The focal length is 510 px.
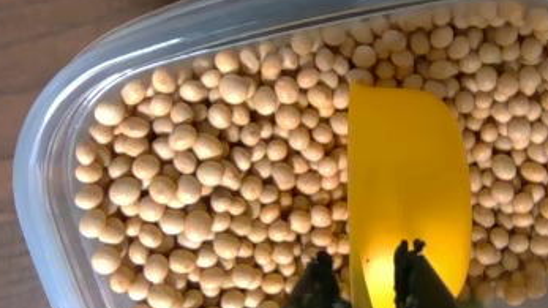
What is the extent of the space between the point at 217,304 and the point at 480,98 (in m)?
0.098

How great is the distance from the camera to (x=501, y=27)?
5.13 inches

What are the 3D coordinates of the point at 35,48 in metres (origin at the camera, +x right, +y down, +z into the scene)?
(-0.085, -0.038, 0.196)

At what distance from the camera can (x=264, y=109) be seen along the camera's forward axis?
0.461ft

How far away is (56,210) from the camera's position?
0.134m

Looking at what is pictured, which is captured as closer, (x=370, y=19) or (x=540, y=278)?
(x=370, y=19)

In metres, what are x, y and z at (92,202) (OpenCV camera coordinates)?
(-0.045, 0.012, 0.139)

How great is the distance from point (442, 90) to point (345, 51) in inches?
1.23

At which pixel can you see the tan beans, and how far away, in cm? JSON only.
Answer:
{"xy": [215, 187], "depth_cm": 14.7}

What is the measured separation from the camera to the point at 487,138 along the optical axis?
0.476 ft

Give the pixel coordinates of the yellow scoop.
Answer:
(403, 180)

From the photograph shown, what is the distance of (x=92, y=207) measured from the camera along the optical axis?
0.457 feet

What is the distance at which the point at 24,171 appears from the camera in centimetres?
13.0

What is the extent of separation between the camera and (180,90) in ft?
0.450

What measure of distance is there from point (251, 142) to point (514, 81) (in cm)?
7.6

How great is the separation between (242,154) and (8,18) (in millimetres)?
110

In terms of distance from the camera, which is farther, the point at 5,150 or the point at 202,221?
the point at 5,150

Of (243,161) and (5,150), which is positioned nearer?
(243,161)

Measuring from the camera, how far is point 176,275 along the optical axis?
0.493 feet
